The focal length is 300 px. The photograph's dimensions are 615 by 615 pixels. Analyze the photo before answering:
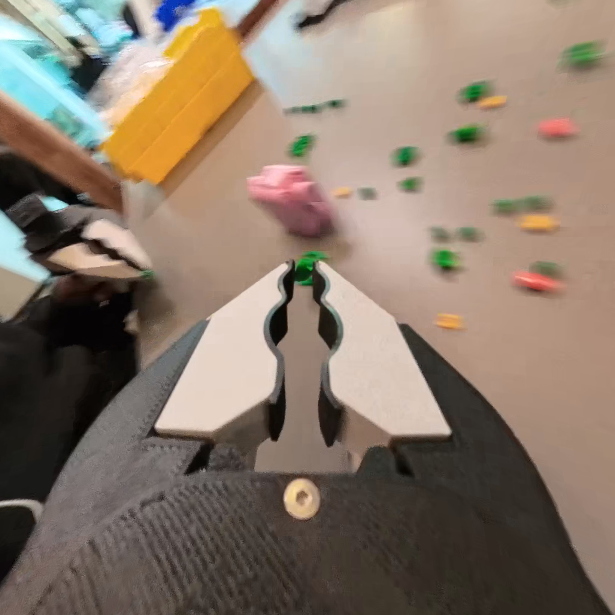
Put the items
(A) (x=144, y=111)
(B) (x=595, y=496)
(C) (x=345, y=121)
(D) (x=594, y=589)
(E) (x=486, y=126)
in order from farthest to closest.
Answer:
(A) (x=144, y=111)
(C) (x=345, y=121)
(E) (x=486, y=126)
(B) (x=595, y=496)
(D) (x=594, y=589)

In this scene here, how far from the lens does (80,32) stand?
418.2 centimetres

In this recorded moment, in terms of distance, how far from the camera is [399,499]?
0.052 meters

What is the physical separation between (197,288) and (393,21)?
36.8 centimetres

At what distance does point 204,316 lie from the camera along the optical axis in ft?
0.949

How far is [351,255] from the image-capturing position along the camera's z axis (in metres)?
0.219

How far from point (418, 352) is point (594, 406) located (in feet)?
0.299

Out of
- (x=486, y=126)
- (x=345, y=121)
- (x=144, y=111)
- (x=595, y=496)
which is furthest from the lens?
(x=144, y=111)

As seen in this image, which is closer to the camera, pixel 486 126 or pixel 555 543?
pixel 555 543

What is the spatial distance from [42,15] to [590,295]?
22.585ft

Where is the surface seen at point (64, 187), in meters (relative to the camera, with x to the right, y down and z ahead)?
(-1.533, -0.762, 1.844)

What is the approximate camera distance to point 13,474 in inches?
8.86

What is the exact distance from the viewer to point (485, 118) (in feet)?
0.659

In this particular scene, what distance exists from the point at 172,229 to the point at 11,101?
1.747 metres

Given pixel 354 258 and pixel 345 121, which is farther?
pixel 345 121

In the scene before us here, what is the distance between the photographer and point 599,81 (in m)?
0.168

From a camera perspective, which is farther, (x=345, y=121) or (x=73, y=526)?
(x=345, y=121)

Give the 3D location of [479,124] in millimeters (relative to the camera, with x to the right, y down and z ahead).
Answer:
(119, -127, 202)

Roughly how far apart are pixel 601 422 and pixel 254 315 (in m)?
0.136

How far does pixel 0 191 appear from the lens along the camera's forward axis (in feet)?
0.925

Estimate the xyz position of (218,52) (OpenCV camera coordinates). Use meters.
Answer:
(-0.139, -0.398, 0.444)

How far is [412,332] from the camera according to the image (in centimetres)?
9.1

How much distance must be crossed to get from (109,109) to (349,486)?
0.765 m
